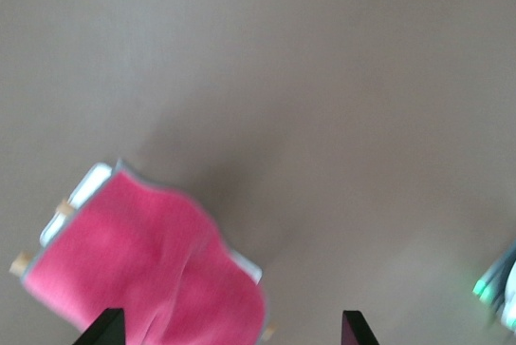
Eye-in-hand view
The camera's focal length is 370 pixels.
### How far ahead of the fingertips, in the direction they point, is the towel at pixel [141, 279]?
12.9 cm

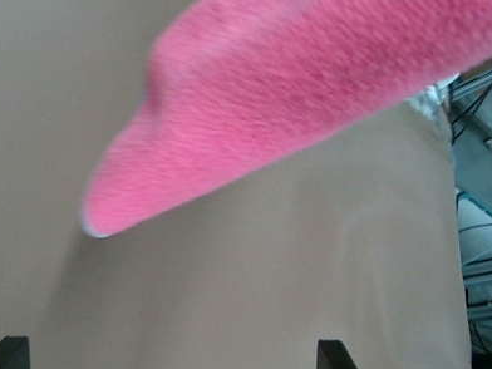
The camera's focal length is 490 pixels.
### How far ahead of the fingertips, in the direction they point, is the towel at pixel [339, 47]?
3.9 cm

